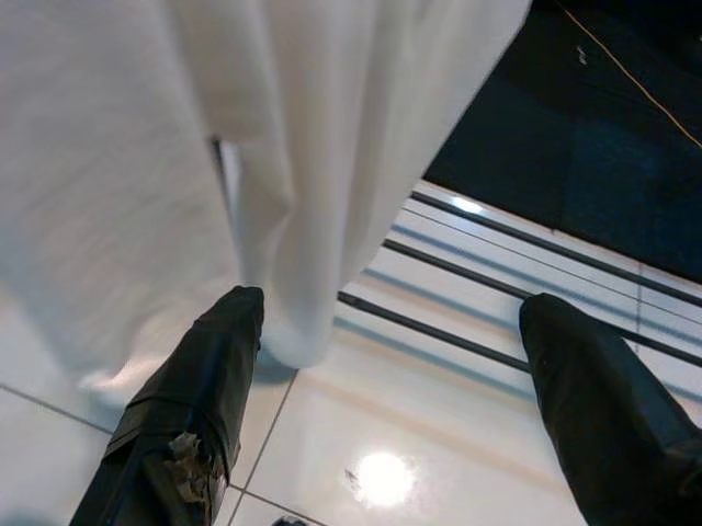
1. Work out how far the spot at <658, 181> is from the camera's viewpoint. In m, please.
about 0.921 m
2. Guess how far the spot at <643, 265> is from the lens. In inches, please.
about 32.8 in
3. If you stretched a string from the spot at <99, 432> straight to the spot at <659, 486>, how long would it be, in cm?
about 71.4 cm
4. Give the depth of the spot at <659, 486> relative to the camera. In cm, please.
about 6.0 cm
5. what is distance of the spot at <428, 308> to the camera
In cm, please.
about 75.1 cm
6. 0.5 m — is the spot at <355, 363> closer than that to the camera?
nope
